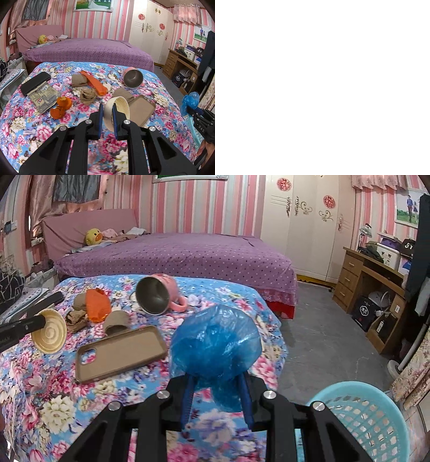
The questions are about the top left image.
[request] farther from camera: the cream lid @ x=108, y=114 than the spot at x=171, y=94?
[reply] no
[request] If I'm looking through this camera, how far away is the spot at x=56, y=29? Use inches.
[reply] ~70.4in
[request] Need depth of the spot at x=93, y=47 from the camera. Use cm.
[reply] ~94.8cm
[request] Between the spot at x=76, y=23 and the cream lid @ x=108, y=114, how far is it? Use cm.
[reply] ~311.6cm
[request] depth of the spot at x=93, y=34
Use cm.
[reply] ~241.8cm
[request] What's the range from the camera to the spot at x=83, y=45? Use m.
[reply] ~0.978m
